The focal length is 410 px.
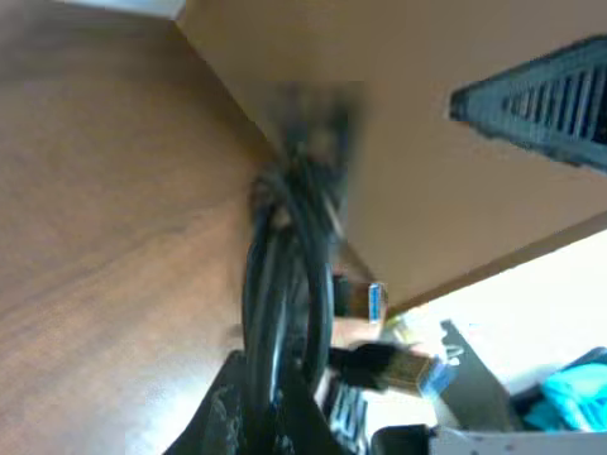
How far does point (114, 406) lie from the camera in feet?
1.179

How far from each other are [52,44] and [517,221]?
0.846 meters

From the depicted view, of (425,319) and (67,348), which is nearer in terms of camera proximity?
(67,348)

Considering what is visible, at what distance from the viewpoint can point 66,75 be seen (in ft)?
1.780

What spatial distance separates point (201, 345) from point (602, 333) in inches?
102.90

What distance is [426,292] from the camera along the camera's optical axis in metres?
0.934

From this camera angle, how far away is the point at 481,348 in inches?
104.29

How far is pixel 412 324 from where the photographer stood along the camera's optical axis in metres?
2.442

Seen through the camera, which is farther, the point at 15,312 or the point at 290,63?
the point at 290,63

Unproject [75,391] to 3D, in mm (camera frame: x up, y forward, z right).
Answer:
(-144, 340, -200)

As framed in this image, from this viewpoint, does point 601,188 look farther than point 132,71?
Yes

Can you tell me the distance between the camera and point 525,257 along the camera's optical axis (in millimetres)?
829

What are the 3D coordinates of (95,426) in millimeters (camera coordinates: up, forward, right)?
(-173, 338, -180)

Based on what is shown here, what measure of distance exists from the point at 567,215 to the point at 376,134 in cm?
37.6

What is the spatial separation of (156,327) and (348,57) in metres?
0.637

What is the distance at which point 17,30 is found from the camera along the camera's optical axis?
0.517 meters

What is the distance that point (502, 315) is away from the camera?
8.286 ft
